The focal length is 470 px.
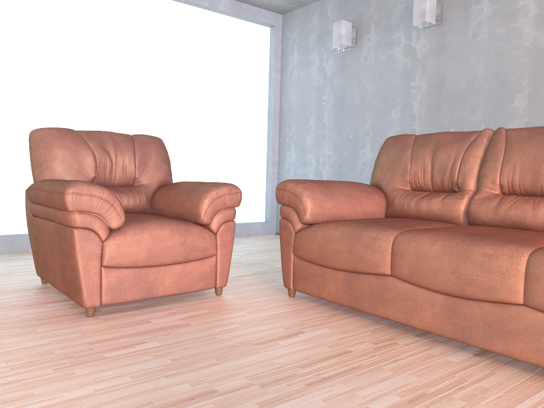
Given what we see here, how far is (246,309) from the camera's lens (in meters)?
2.35

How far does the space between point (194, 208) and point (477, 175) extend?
1.52 meters

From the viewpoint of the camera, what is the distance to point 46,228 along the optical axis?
2404 millimetres

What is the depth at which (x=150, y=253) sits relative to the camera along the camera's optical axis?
2282mm

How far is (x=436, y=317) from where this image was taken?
1.89 meters

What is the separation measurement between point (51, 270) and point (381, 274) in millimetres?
1683

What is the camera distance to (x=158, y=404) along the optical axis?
4.50 ft

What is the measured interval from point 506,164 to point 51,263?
93.0 inches

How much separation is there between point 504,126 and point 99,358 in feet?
10.0

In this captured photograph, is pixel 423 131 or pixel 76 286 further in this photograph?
pixel 423 131

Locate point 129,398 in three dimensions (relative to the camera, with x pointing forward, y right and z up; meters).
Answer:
(1.40, -0.42, -0.58)

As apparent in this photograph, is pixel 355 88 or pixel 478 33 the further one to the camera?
pixel 355 88

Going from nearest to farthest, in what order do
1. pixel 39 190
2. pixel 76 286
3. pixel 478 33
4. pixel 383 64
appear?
pixel 76 286
pixel 39 190
pixel 478 33
pixel 383 64

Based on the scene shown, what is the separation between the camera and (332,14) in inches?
184

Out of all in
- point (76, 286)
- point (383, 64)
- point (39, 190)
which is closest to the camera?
point (76, 286)

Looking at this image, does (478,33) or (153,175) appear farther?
(478,33)

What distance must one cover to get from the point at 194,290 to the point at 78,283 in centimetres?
59

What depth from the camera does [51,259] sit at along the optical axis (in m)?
2.42

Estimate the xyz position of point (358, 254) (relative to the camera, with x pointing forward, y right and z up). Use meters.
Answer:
(2.18, 0.40, -0.23)

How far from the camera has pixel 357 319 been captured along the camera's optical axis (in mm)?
2244

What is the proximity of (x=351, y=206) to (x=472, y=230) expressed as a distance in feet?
2.50

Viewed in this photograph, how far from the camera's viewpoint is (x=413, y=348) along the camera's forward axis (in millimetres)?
1877

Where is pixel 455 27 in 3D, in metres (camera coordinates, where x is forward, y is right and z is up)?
(3.67, 1.43, 1.37)
